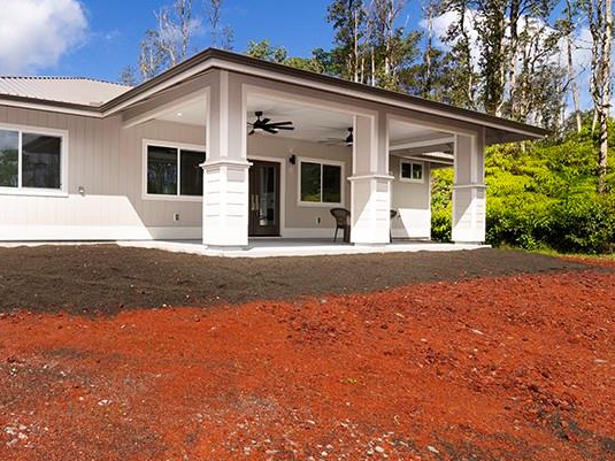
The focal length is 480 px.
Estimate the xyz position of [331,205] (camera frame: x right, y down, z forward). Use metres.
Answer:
(0.40, -0.72, 14.43)

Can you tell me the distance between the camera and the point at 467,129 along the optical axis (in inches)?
511

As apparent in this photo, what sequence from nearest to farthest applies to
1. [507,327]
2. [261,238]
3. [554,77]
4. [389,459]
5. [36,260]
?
[389,459] < [507,327] < [36,260] < [261,238] < [554,77]

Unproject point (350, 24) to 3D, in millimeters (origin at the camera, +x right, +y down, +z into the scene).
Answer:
(1637, -10700, 26500)

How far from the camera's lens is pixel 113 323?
3800mm

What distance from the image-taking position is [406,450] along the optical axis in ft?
7.78

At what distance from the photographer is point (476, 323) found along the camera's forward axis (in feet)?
16.3

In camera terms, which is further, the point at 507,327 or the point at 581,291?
the point at 581,291

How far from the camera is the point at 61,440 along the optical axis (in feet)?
6.27

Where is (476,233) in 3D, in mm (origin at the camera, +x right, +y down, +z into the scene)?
(3790, 91, 13672)

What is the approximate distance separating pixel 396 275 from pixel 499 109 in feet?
64.8

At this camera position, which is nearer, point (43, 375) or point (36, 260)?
point (43, 375)

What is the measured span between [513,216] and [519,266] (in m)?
5.06

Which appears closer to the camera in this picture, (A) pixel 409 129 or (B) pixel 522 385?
(B) pixel 522 385

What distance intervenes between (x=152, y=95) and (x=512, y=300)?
20.9 ft

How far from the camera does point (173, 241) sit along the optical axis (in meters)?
10.1

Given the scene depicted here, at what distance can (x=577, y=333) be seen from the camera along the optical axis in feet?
16.0

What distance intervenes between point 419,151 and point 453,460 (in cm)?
1465

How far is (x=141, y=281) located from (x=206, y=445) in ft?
12.0

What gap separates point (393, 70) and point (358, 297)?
76.6ft

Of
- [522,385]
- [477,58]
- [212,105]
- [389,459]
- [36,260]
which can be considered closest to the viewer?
[389,459]

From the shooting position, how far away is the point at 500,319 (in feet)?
17.1

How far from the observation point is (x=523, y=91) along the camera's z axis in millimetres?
26356
